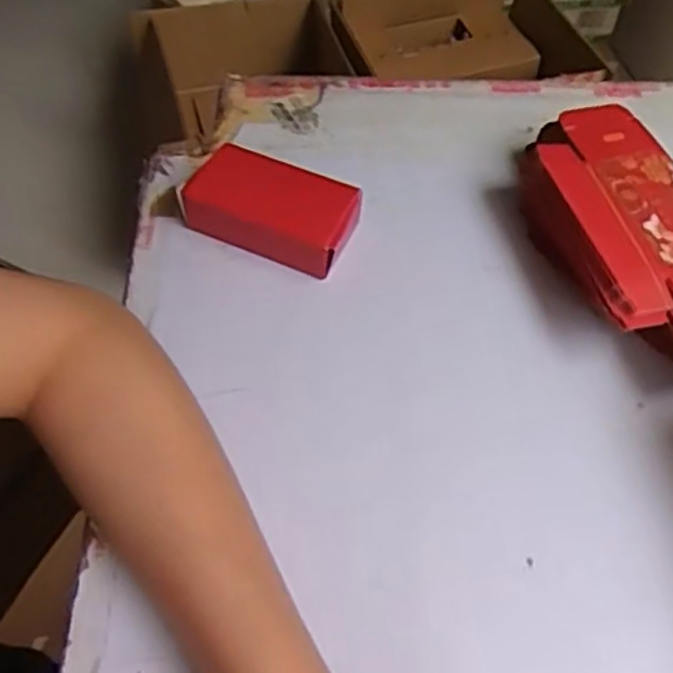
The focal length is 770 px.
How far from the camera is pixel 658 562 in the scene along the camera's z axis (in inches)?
14.29

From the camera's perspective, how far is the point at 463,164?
515 mm

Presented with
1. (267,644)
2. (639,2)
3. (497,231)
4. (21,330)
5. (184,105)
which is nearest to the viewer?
(267,644)

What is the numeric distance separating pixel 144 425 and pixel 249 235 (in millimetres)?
154

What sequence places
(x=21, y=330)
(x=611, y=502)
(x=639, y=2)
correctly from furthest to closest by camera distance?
(x=639, y=2) > (x=611, y=502) > (x=21, y=330)

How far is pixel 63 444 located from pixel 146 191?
0.207m

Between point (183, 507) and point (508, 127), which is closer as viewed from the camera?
point (183, 507)

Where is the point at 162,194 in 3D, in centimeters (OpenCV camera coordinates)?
(-11.1, -9.1, 48.7)

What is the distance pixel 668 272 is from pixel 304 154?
0.790 ft

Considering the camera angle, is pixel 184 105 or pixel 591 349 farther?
pixel 184 105

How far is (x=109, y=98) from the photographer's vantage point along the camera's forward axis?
5.487 feet

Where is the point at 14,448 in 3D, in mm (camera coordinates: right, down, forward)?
(-470, 162, 1126)

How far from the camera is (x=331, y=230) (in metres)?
0.425

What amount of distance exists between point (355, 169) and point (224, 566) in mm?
292

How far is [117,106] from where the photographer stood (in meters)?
1.642

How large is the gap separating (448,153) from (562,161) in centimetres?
9.4

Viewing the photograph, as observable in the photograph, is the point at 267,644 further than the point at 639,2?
No

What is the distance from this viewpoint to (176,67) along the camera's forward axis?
1.406 m

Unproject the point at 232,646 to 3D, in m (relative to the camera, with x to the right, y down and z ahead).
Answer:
(-0.038, 0.113, 0.287)

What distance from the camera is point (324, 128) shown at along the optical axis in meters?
0.533

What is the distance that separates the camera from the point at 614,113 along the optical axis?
0.479 meters

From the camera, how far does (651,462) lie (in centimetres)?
39.2

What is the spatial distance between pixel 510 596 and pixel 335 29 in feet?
4.262
